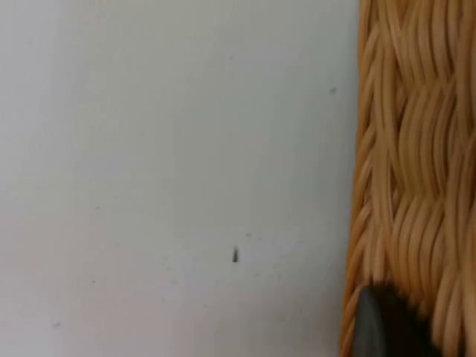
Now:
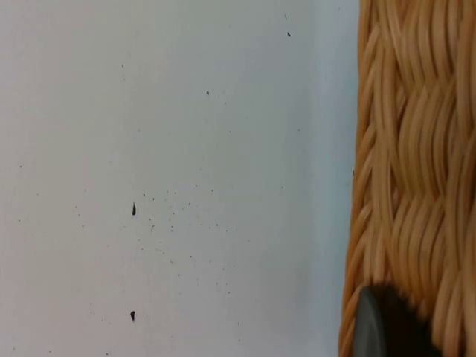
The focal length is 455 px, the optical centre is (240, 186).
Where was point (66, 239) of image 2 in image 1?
[154, 305]
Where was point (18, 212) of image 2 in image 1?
[91, 273]
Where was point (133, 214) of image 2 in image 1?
[238, 262]
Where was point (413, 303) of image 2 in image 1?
moved
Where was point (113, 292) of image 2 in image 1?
out of view
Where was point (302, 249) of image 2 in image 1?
hidden
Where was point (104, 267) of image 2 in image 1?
[202, 338]
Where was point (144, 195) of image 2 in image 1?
[251, 235]
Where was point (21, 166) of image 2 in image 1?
[93, 209]
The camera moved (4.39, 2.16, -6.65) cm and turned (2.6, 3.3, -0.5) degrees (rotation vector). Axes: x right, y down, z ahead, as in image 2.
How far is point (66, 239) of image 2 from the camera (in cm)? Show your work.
Same point in image 1: (154, 305)
Lens distortion: small
Corrected for the turn = (154, 305) rotated by (-2.6, -3.3, 0.5) degrees = (124, 328)
Disparity in y = 328 - 239 = 89 px
Pixels from centre = 328 - 186 = 142 px
Depth = (focal length · move down - pixels from centre · move ahead) / disparity = (455 · 2.16 - 142 · (-6.65)) / 89 = (982.8 - (-944.3)) / 89 = 1927.1 / 89 = 21.7 cm
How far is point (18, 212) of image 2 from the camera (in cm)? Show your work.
Same point in image 1: (91, 273)
Lens distortion: small
Corrected for the turn = (91, 273) rotated by (-2.6, -3.3, 0.5) degrees = (59, 295)
Disparity in y = 295 - 212 = 83 px
Pixels from centre = 295 - 186 = 109 px
Depth = (focal length · move down - pixels from centre · move ahead) / disparity = (455 · 2.16 - 109 · (-6.65)) / 83 = (982.8 - (-724.85)) / 83 = 1707.65 / 83 = 20.6 cm
